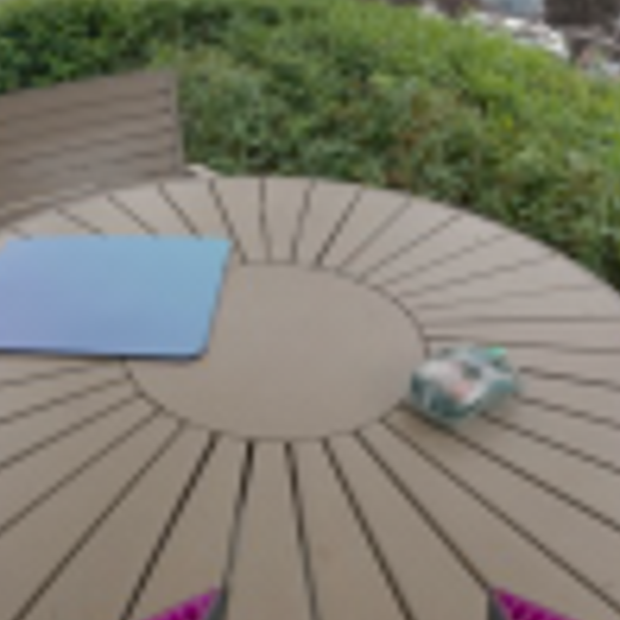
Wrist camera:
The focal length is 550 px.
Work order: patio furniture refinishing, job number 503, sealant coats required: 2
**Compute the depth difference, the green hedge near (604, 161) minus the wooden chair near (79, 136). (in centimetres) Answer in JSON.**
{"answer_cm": 53.6}

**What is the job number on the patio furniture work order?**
503

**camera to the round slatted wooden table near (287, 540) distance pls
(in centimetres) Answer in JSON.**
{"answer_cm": 27.9}

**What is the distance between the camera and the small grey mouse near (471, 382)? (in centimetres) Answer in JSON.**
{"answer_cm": 37.5}

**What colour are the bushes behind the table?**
Green

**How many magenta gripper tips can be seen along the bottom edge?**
Two

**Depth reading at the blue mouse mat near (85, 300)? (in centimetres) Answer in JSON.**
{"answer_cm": 46.8}

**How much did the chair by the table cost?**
Can't tell from the photo

